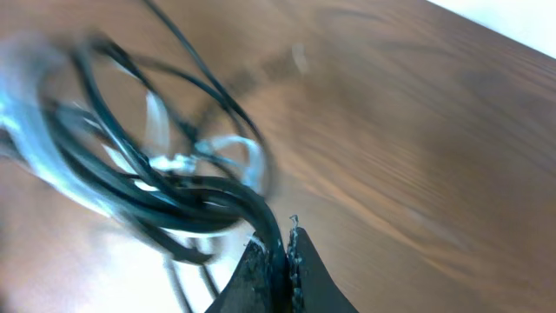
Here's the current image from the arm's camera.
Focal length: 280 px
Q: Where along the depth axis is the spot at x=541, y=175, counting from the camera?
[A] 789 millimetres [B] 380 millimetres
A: B
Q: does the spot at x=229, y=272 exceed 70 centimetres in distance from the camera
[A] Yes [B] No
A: B
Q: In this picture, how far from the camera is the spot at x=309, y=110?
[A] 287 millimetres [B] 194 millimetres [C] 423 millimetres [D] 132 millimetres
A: C
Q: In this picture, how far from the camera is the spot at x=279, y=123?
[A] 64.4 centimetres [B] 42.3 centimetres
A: B
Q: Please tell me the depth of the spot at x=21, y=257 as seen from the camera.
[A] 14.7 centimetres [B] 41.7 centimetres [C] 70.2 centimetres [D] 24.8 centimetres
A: B
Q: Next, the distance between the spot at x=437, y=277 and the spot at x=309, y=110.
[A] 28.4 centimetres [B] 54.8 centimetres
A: A
